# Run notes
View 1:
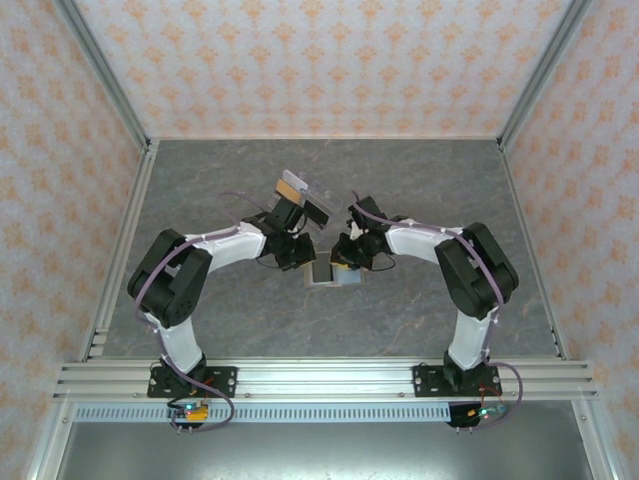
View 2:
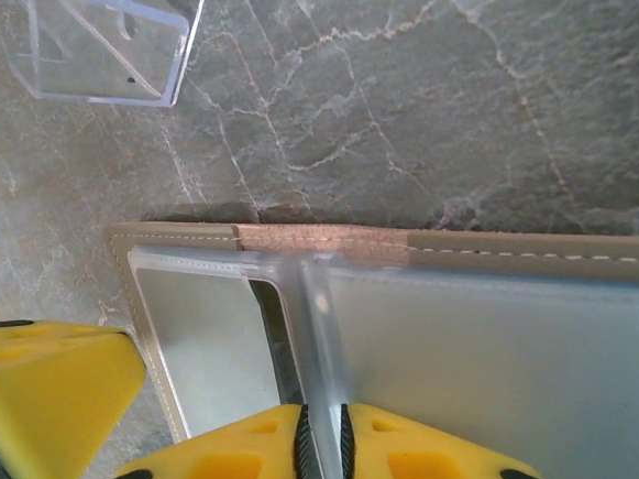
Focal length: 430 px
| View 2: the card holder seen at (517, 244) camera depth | 6.7 cm |
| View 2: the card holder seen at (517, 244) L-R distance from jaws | 3.0 cm right |
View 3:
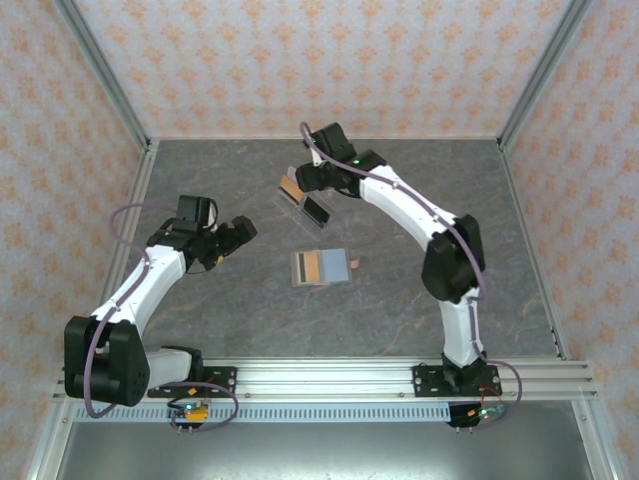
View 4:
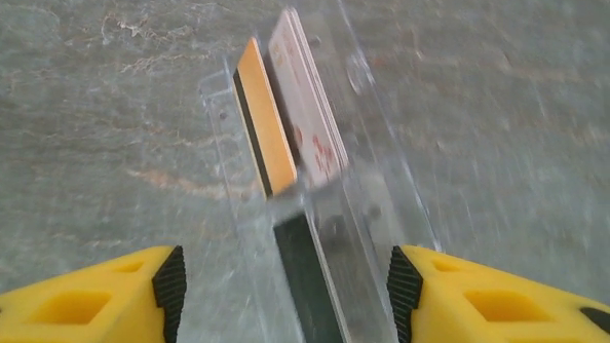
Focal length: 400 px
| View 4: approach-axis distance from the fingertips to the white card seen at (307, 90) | 11.3 cm |
